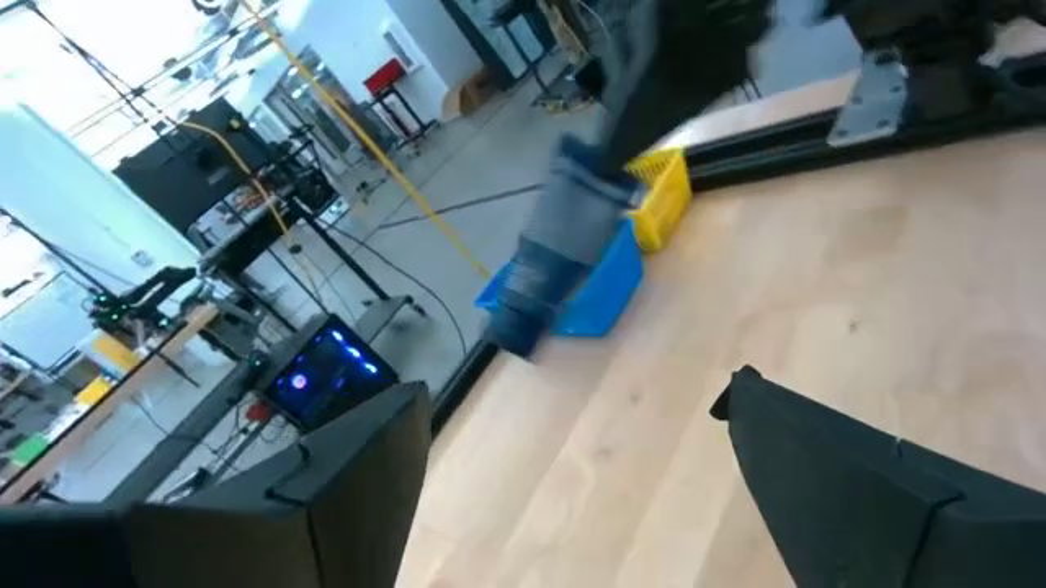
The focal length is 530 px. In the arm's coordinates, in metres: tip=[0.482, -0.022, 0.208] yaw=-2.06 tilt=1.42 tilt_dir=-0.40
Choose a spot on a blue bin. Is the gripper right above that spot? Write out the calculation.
Blue bin: at (594, 309)
Spot straight below the gripper: below the picture
Error right in the picture ≈ -0.044 m
Error up in the picture ≈ 0.311 m
Picture right, in the arm's axes = (cos(yaw), sin(yaw)) = (cos(-2.06), sin(-2.06)) = (-0.470, -0.883)
Picture up, in the arm's axes = (-sin(yaw), cos(yaw)) = (0.883, -0.470)
Move = error right × picture right + error up × picture up = -0.044 × (-0.470, -0.883) + 0.311 × (0.883, -0.470) = (0.295, -0.107) m
New position = tip + move = (0.482, -0.022) + (0.295, -0.107) = (0.777, -0.129) m
Distance to move = √(0.295² + (-0.107)²) = 0.314 m
Lined up (within 0.02 m)? 0.314 ≥ 0.02, so no
